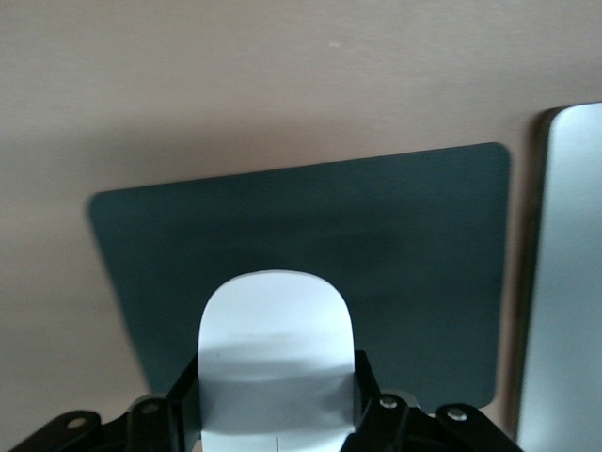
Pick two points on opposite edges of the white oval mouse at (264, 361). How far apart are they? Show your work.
Real size ≈ 6.0 cm
Endpoints: (198, 361), (354, 361)
Apparent size = 354 - 198 = 156 px
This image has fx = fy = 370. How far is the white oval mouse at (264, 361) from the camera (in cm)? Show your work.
Depth = focal length · real size / apparent size = 370 · 6.0 / 156 = 14.2 cm
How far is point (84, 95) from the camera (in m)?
0.162
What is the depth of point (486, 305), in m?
0.205
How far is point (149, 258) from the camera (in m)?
0.189
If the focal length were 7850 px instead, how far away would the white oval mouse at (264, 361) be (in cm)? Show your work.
Depth = focal length · real size / apparent size = 7850 · 6.0 / 156 = 301.9 cm
